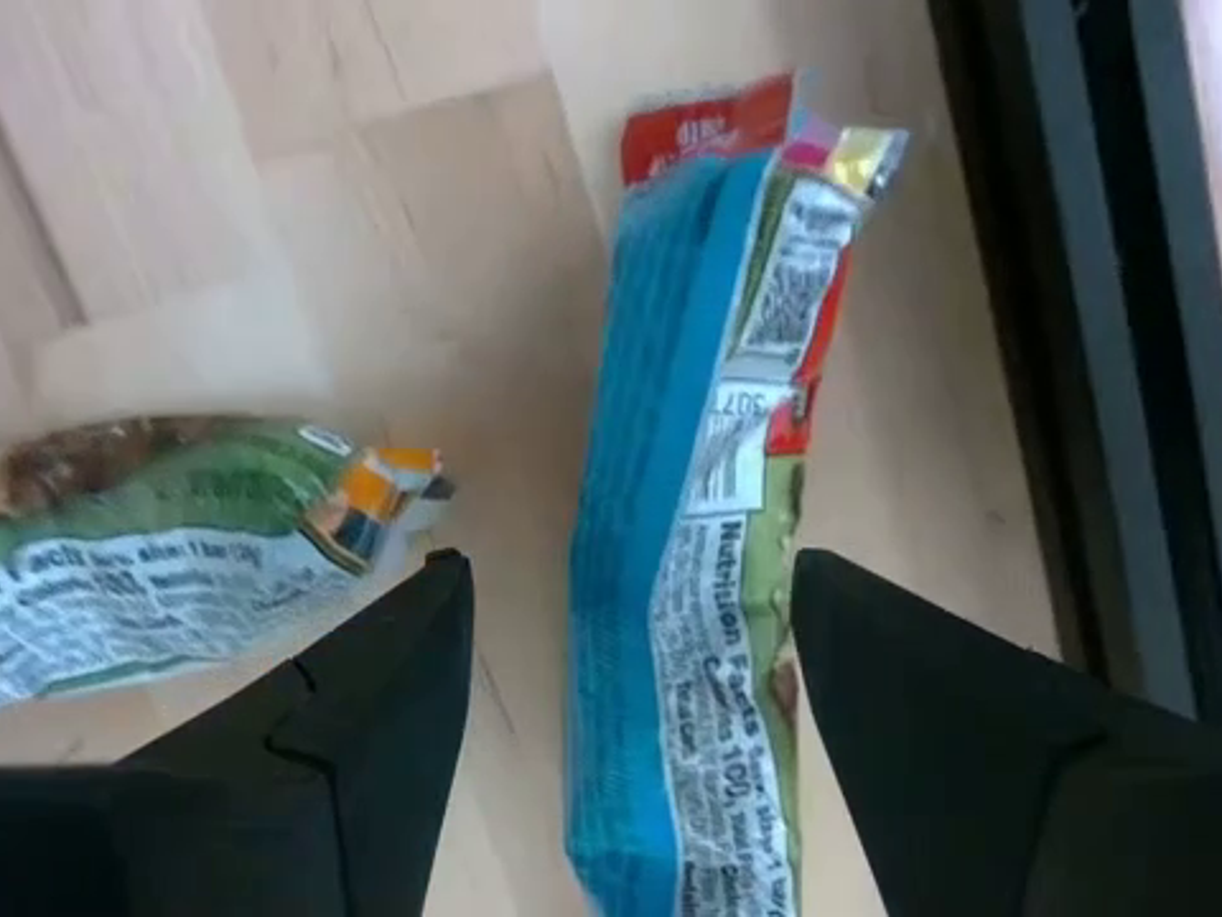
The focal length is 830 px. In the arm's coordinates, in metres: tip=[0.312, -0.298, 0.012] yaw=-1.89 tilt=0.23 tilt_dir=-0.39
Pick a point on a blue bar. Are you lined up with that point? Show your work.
Blue bar: pixel (683, 533)
Spot straight below the gripper: (654, 595)
Error right in the picture ~ 0.002 m
Error up in the picture ~ 0.009 m
Picture right, in the arm's axes = (cos(yaw), sin(yaw)) = (cos(-1.89), sin(-1.89)) = (-0.314, -0.949)
Picture up, in the arm's axes = (-sin(yaw), cos(yaw)) = (0.949, -0.314)
Move = error right * picture right + error up * picture up = 0.002 * (-0.314, -0.949) + 0.009 * (0.949, -0.314) = (0.008, -0.005) m
Target = tip + move = (0.312, -0.298) + (0.008, -0.005) = (0.320, -0.303) m
Distance to move = sqrt(0.008**2 + (-0.005)**2) = 0.009 m
Lined up (within 0.02 m)? 0.009 < 0.02, so yes
